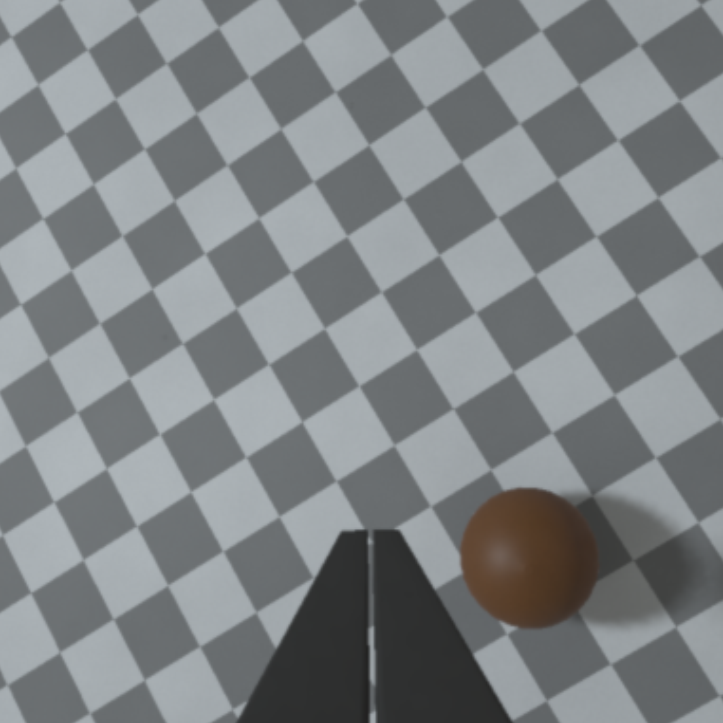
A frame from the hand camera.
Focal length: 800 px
Question: For this image, determine the depth of the point at (308, 221). Roughly is fine.
Answer: 0.20 m.

Question: Which object has the greater depth, the point at (452, 490) or the ball at pixel (530, 558)?
Answer: The point at (452, 490).

Question: Give an estimate of the distance between the point at (238, 148) and the ball at pixel (530, 558). Roughly is fine.
Answer: 0.12 m.

Question: Report the depth value at the point at (190, 519). Roughly is fine.
Answer: 0.20 m.

Question: Tell me the distance from the camera to the point at (221, 2). Roughly is fine.
Answer: 0.21 m.

Question: depth from camera for the point at (69, 498)
Roughly is fine.
Answer: 0.21 m.

Question: Give me the range from the camera to the point at (103, 217). Roughly is fine.
Answer: 0.21 m.

Question: More than 0.1 m between the camera and the point at (238, 148)? True or false?
Answer: True.

